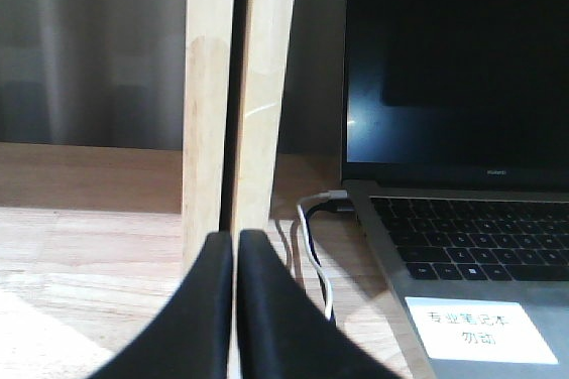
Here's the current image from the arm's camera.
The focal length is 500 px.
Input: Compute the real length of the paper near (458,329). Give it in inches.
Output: 3in.
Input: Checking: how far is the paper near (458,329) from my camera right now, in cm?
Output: 32cm.
